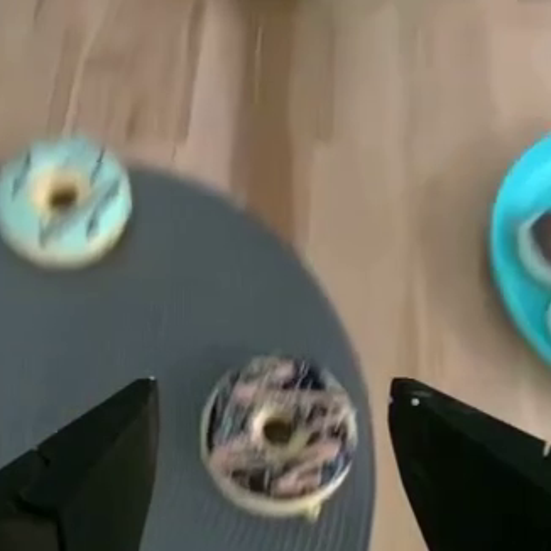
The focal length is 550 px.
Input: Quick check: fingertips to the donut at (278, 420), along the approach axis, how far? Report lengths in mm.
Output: 160
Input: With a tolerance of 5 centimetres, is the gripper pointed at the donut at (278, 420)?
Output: no
